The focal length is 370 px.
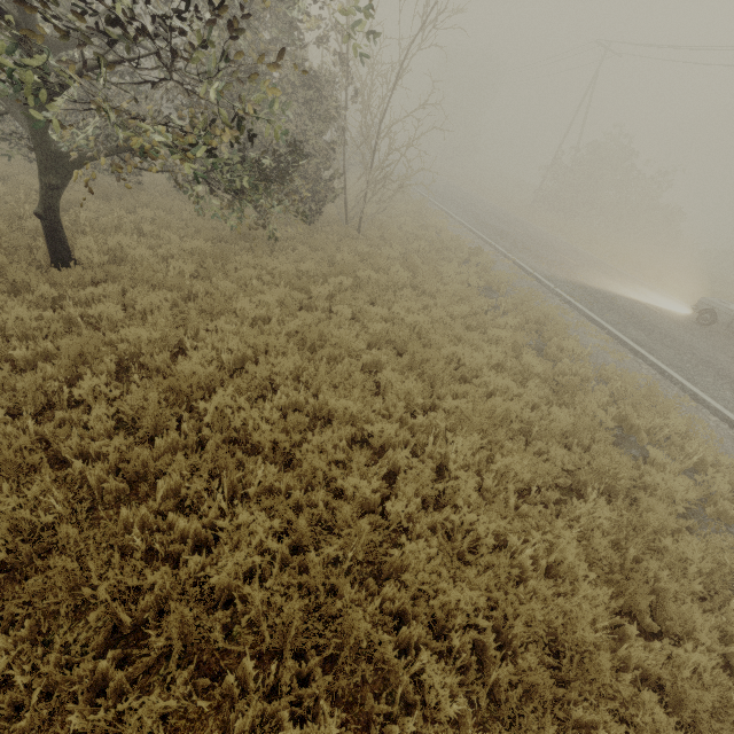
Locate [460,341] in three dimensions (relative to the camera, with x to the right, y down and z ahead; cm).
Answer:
(224, -62, 879)

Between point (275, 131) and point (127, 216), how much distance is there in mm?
7015

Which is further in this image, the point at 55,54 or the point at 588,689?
the point at 55,54

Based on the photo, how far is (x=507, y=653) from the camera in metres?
3.62

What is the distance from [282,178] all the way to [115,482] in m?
7.93

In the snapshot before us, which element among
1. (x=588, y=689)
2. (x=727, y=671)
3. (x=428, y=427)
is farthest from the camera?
(x=428, y=427)

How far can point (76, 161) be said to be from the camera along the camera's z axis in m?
6.84

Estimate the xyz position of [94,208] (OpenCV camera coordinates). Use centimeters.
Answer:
(-774, -451, 1043)

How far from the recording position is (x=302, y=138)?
1116 centimetres

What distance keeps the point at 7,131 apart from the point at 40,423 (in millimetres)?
11842

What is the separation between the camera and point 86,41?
3.95 meters

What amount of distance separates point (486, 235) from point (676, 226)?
20.1m

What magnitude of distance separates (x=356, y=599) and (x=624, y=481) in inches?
169

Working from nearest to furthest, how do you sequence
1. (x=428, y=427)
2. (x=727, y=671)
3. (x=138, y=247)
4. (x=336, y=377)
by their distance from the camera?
(x=727, y=671) → (x=428, y=427) → (x=336, y=377) → (x=138, y=247)

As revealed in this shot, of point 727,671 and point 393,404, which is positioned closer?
point 727,671

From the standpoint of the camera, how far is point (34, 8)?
3.65 m

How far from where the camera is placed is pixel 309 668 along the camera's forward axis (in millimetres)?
3070

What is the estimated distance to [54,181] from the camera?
6742 millimetres

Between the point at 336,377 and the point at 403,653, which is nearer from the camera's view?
the point at 403,653

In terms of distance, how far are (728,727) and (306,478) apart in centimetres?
460

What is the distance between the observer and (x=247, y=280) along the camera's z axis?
347 inches

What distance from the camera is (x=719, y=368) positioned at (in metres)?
10.2

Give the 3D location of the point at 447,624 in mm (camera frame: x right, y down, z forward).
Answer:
(790, 2516, 3586)
